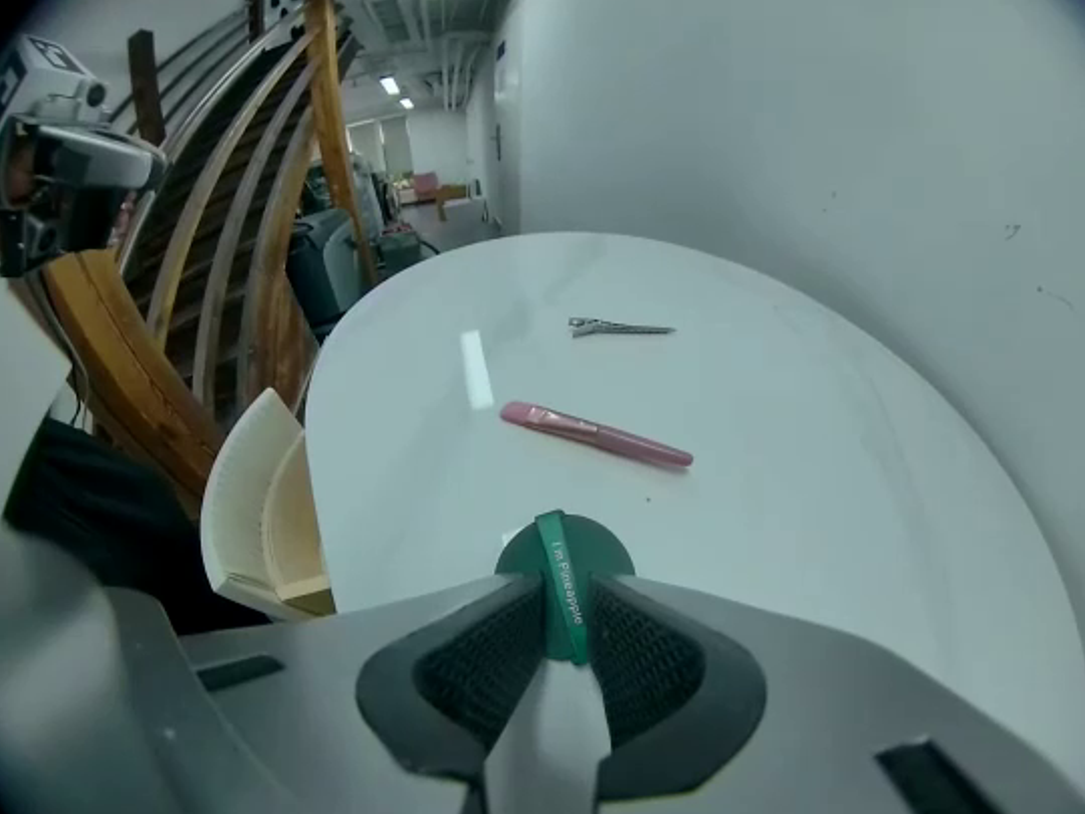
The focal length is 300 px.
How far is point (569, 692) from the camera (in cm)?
9.0
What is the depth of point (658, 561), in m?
0.124
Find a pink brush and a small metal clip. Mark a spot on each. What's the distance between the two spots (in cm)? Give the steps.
Pink brush: pixel (597, 435), depth ≈ 16.4 cm
Small metal clip: pixel (619, 328), depth ≈ 24.2 cm
Gap across the image ≈ 9.0 cm
Depth gap = 24.2 − 16.4 = 7.8 cm
Straight-line distance = √(gap across the image² + depth gap²) = √(9.0² + 7.8²) = 11.9 cm
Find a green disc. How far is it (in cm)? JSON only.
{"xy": [563, 559], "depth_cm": 11.6}
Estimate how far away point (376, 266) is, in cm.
193.9
